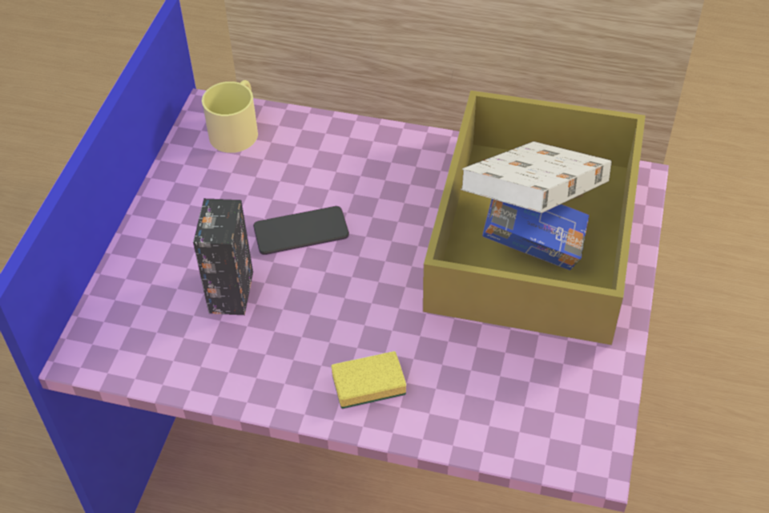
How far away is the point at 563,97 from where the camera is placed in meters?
2.25

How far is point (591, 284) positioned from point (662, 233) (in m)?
0.95

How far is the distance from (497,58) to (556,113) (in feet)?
1.09

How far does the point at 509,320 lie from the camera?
1.75m

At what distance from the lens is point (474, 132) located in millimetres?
2000

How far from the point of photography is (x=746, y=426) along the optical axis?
2.35m

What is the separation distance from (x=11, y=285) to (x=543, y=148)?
0.86m

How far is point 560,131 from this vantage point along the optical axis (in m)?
1.95

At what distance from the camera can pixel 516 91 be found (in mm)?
2267

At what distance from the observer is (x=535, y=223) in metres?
1.77

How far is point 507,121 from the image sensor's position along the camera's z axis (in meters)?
1.96

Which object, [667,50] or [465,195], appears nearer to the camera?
[465,195]

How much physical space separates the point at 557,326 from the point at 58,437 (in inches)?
32.51

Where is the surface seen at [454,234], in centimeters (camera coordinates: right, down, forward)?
(11.8, -3.7, 188.6)

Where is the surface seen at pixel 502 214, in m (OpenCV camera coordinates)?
(0.186, -0.066, 1.765)

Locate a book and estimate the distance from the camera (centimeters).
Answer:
[536, 176], 171.4 centimeters

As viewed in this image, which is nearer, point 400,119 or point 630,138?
point 630,138

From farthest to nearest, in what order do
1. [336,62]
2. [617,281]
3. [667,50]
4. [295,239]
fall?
[336,62] > [667,50] > [295,239] > [617,281]
